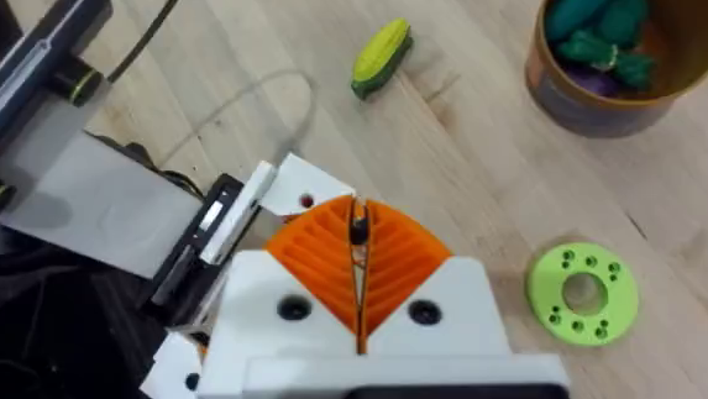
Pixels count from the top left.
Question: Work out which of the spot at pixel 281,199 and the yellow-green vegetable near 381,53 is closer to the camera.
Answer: It looks like the spot at pixel 281,199 is nearer.

